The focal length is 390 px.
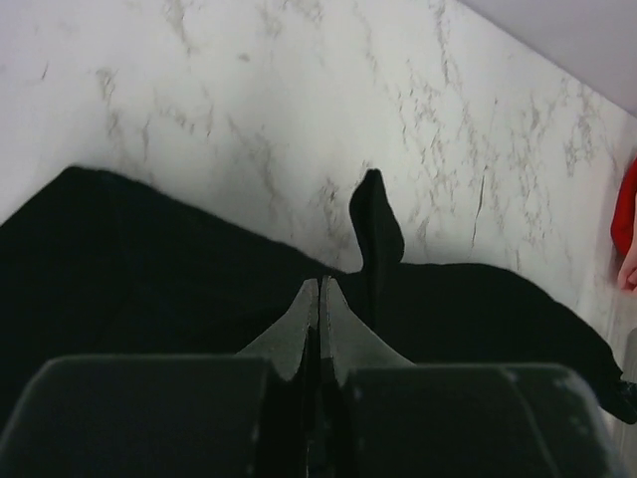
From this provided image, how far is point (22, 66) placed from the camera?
27.4 centimetres

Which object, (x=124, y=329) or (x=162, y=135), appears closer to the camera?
(x=124, y=329)

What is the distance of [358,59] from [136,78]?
8.18 inches

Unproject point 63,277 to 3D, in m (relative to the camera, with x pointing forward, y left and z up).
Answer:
(0.278, 0.188, -0.026)

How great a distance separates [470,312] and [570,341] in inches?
5.38

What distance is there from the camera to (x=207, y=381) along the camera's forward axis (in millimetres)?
33

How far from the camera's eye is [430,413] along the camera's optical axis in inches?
1.23

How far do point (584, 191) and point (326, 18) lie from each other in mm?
419

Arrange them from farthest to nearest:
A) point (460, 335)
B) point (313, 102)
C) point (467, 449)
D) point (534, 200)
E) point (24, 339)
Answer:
point (534, 200) > point (460, 335) > point (313, 102) > point (24, 339) > point (467, 449)

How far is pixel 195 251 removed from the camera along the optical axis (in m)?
0.312

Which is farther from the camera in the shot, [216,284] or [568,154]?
[568,154]

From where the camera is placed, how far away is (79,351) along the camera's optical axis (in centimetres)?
27.9

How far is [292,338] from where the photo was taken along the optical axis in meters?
0.090

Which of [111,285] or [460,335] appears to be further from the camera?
[460,335]

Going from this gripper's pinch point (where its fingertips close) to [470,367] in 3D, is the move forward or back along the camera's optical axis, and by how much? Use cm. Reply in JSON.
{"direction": "back", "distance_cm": 11.5}

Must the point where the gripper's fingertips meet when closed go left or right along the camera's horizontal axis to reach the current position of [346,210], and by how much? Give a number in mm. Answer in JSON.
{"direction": "right", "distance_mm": 24}

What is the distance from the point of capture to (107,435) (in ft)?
0.100

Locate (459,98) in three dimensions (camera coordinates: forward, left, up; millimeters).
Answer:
(443, -155, 163)

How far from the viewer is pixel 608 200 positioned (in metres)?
0.557

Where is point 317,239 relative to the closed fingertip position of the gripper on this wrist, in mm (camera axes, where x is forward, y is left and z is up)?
(217, 5, 20)

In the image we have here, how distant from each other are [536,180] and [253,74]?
1.225 ft

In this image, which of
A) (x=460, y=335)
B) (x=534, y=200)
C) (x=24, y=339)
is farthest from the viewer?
(x=534, y=200)

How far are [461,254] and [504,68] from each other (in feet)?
0.786

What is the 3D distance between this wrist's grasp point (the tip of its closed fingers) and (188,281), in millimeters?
191

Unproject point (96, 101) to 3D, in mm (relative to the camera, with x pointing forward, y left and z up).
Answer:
(293, 173, 106)

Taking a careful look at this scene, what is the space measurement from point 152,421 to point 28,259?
12.06 inches

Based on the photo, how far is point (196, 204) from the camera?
1.055 ft
